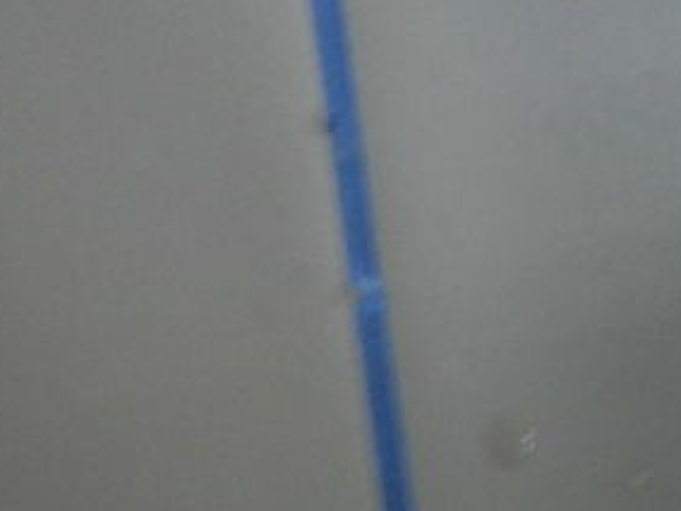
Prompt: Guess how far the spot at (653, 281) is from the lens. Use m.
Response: Approximately 0.331 meters.

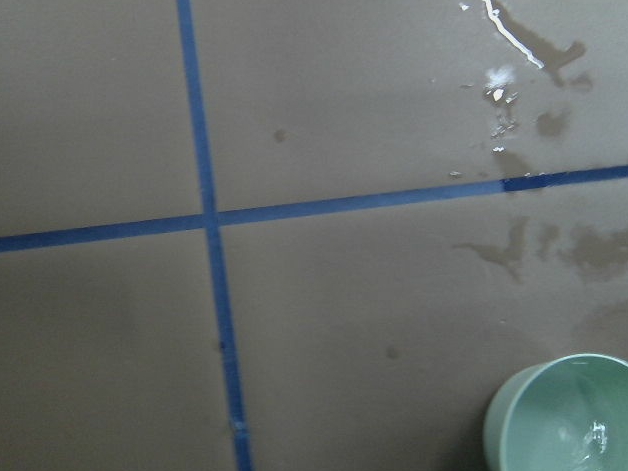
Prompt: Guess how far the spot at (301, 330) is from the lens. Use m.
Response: Approximately 0.301 meters.

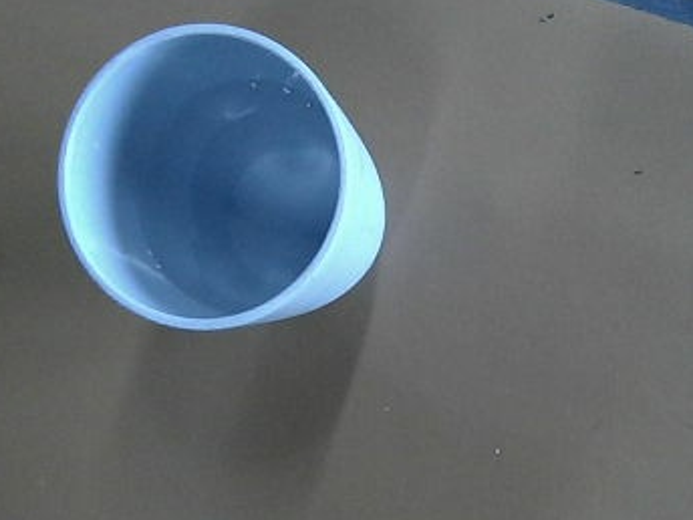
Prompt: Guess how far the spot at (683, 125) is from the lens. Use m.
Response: Approximately 0.319 meters.

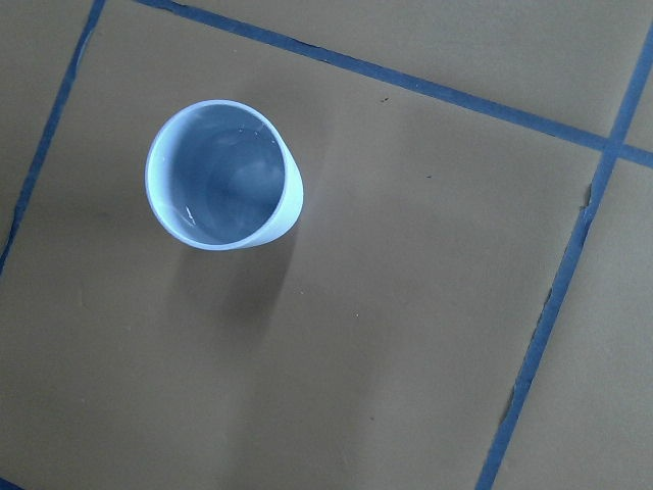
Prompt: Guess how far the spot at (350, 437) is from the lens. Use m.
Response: Approximately 0.334 meters.

